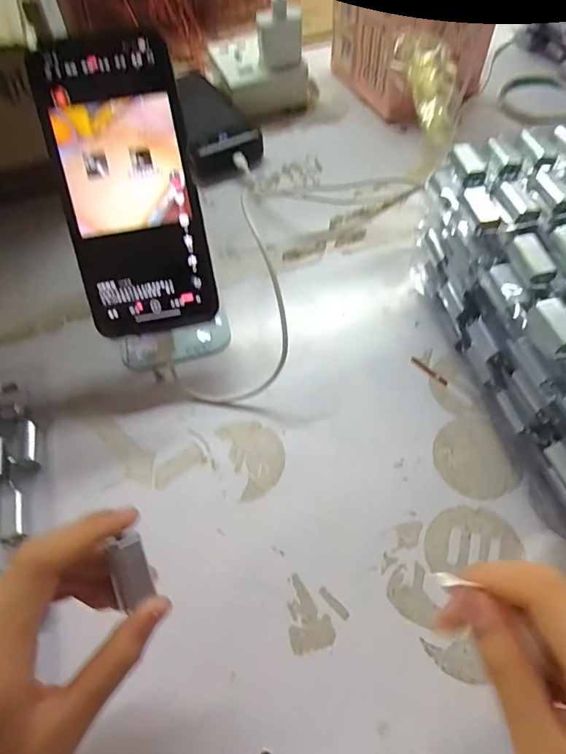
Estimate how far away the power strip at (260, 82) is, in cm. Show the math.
Edge pixels: (211, 76), (309, 76)
Real span parallel to the image plane ≈ 10.7 cm
Span in the image = 309 − 211 = 98 px
Focal length ≈ 470 px
Depth = focal length × real span ÷ span in the image = 470 × 10.7 ÷ 98 = 51.3 cm
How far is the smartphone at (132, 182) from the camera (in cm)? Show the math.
Edge pixels: (91, 34), (155, 332)
Real span parallel to the image plane ≈ 19.1 cm
Span in the image = √((155 − 91)² + (332 − 34)²) = 305 px
Depth = focal length × real span ÷ span in the image = 470 × 19.1 ÷ 305 = 29.4 cm
